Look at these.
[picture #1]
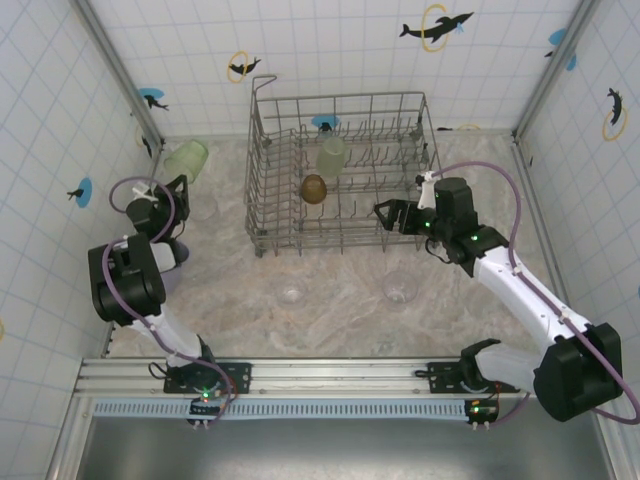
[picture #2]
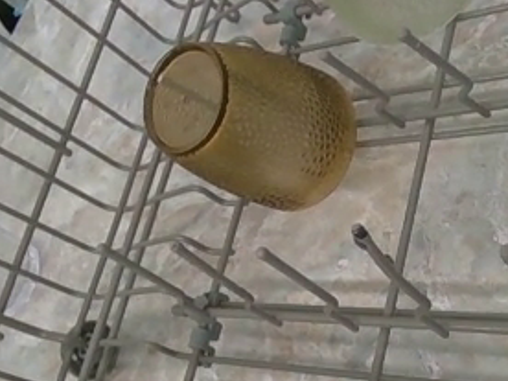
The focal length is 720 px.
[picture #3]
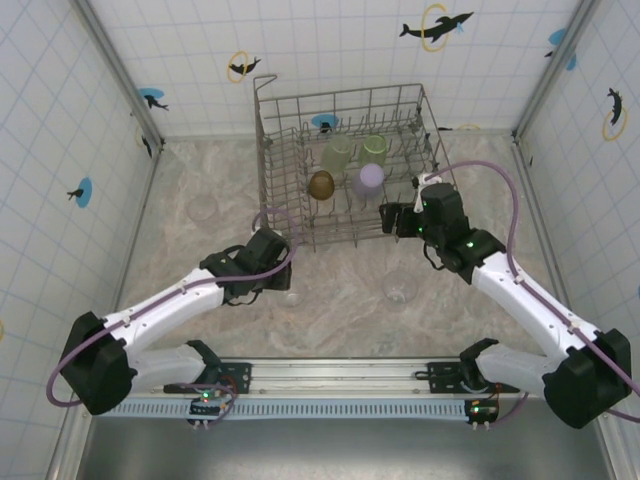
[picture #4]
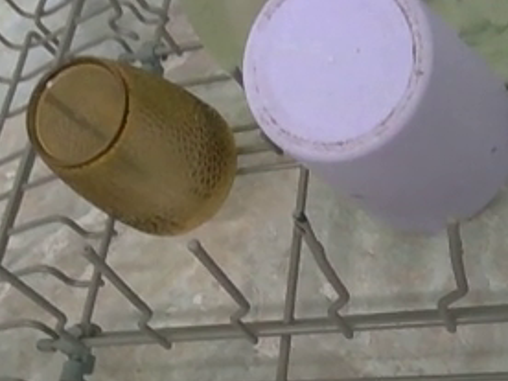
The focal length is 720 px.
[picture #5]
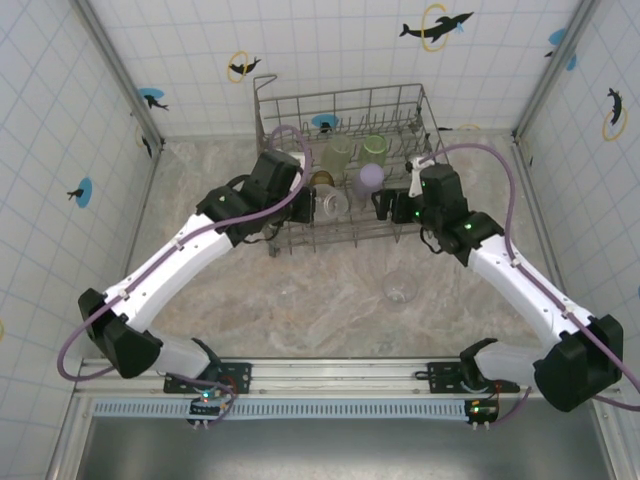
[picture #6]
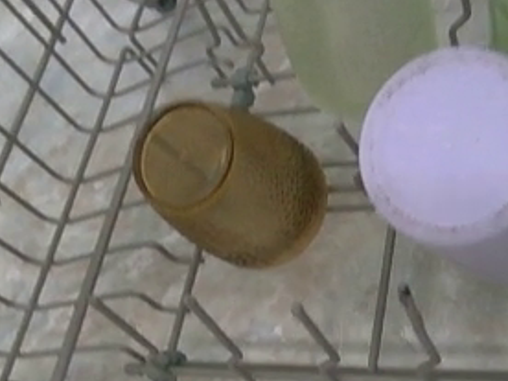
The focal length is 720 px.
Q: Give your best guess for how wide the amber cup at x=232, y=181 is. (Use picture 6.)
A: About 6.4 centimeters.
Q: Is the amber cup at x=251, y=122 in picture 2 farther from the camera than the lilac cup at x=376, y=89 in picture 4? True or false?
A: True.
